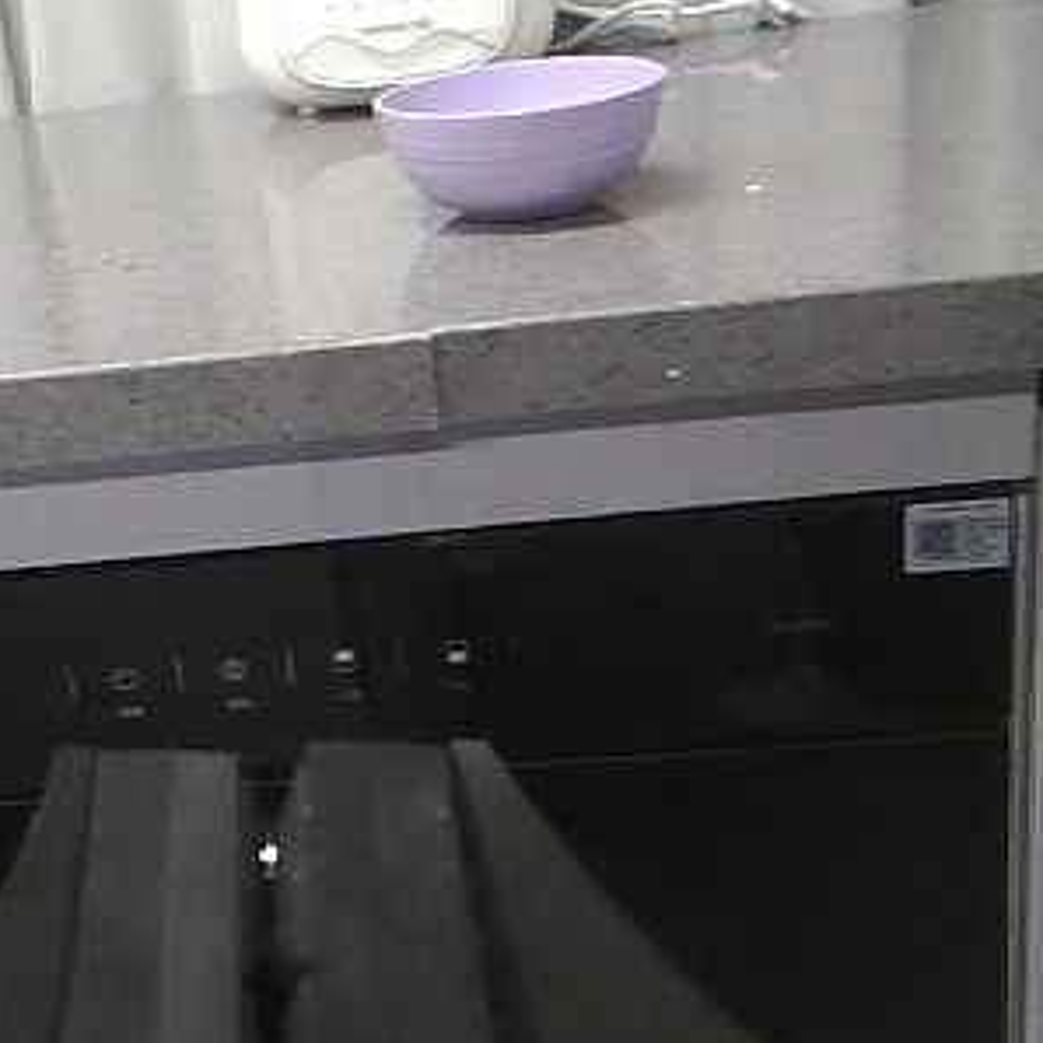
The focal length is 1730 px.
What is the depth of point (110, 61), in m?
1.28
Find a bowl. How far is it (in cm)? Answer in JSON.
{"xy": [516, 138], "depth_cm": 75.3}
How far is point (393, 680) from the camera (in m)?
0.73
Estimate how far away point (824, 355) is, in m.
0.66
